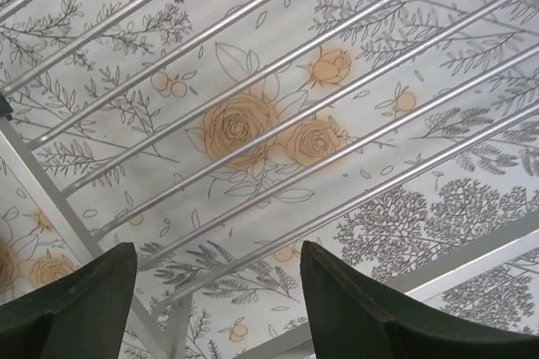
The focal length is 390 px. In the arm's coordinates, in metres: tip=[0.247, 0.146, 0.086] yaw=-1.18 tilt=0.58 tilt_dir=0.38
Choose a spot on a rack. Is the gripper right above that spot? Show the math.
Rack: pixel (509, 242)
Going straight down, the gripper lands at: (218, 196)
Gap right in the image ≈ 0.101 m
Gap up in the image ≈ 0.009 m (as if seen from straight overhead; perspective puts the point's pixel below the landing spot)
Image right, in the arm's axes = (cos(yaw), sin(yaw)) = (cos(-1.18), sin(-1.18)) = (0.381, -0.925)
Image up, in the arm's axes = (-sin(yaw), cos(yaw)) = (0.925, 0.381)
Move = gap right · image right + gap up · image up = 0.101 · (0.381, -0.925) + 0.009 · (0.925, 0.381) = (0.047, -0.090) m
Target = tip + move = (0.247, 0.146) + (0.047, -0.090) = (0.294, 0.056) m
Distance to move = √(0.047² + (-0.090)²) = 0.102 m
Lined up (within 0.02 m)? 0.102 ≥ 0.02, so no
